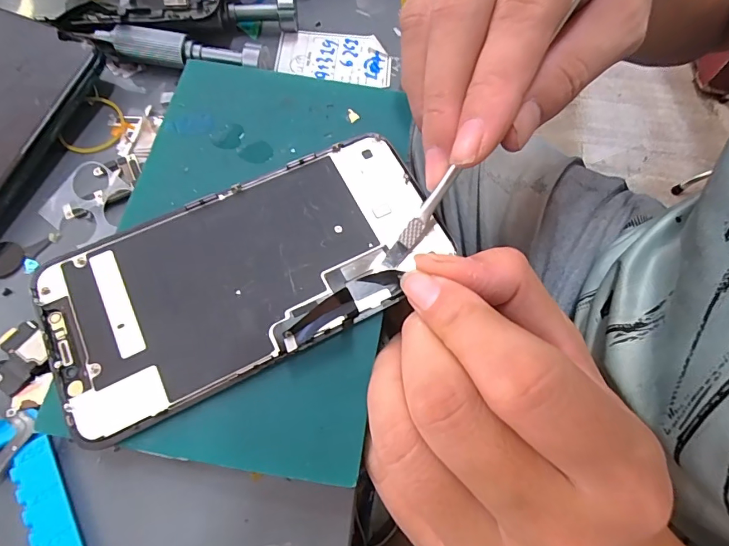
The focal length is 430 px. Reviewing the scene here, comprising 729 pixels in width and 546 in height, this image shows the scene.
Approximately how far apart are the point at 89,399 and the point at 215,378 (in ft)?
0.134

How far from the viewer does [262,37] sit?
23.3cm

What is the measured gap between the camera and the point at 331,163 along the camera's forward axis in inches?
7.04

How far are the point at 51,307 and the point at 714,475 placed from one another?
303 mm

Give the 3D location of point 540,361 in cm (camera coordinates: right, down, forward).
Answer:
(4.3, 2.2, 10.4)

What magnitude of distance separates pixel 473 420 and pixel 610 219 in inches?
15.71

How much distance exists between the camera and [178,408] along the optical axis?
14.1 cm

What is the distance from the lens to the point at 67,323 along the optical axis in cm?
15.1

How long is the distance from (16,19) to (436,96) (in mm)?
208

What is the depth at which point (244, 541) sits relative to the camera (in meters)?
0.143

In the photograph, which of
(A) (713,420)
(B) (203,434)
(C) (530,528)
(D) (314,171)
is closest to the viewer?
(C) (530,528)

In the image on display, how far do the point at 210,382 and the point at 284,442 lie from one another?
0.032m

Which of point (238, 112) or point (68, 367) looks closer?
point (68, 367)

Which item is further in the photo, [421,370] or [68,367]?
[68,367]

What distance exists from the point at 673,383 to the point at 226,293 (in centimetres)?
25.1

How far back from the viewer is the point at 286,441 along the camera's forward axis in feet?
0.463

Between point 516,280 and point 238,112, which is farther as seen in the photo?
point 238,112

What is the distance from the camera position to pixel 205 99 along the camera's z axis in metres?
0.192

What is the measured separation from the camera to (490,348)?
112 millimetres

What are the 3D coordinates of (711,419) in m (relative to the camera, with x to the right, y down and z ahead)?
(0.173, 0.073, 0.214)

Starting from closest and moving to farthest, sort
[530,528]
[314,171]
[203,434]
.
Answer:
1. [530,528]
2. [203,434]
3. [314,171]

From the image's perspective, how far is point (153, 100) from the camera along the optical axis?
0.696ft

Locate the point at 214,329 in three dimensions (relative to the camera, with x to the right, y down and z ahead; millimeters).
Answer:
(-53, 20, 152)
